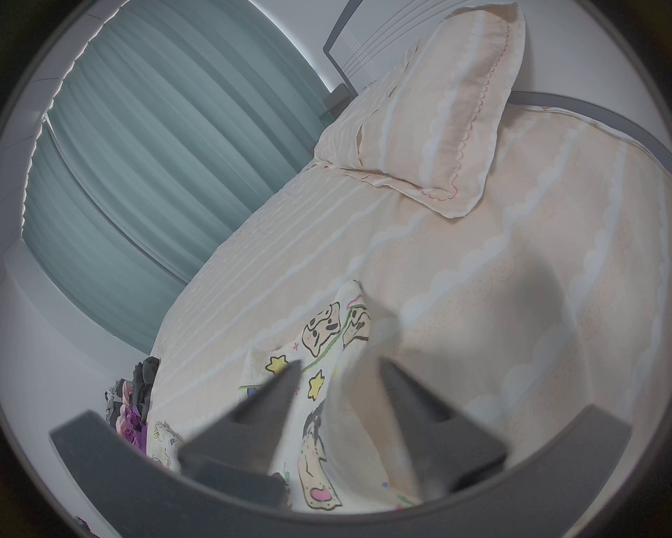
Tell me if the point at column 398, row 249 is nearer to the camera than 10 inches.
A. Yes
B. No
A

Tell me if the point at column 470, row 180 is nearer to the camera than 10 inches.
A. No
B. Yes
B

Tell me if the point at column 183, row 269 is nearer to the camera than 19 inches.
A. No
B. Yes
A

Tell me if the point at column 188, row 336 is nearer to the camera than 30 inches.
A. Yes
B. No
A

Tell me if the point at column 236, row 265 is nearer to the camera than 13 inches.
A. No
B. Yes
A

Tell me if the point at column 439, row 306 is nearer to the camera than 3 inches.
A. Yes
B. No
B

